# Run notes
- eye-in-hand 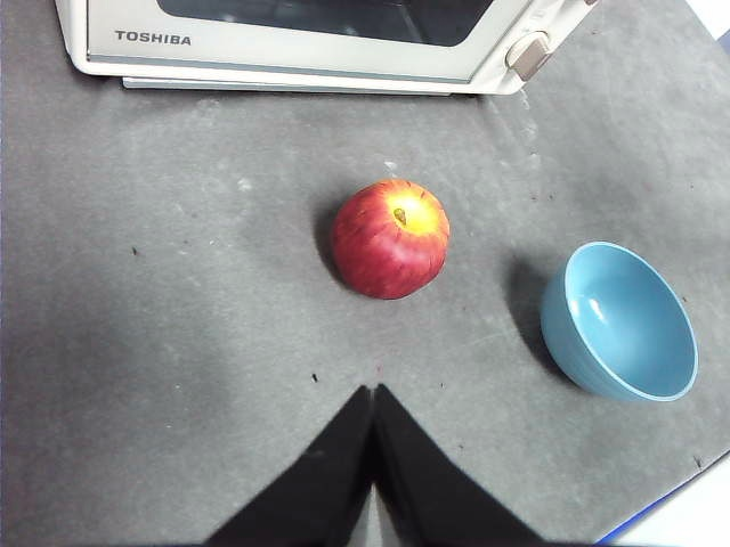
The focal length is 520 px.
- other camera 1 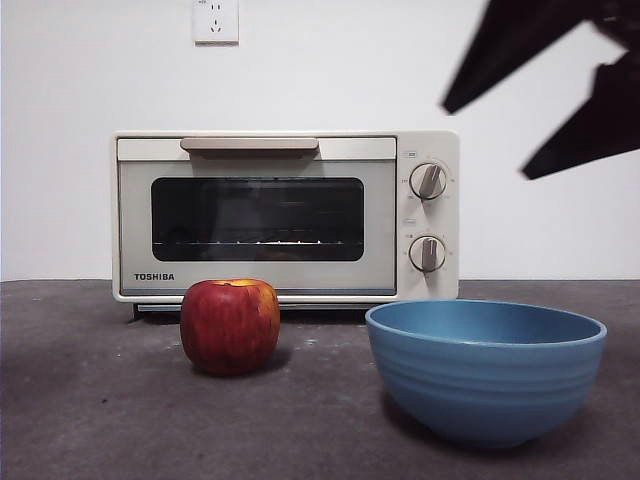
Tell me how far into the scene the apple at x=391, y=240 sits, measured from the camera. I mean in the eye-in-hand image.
~30.0cm.
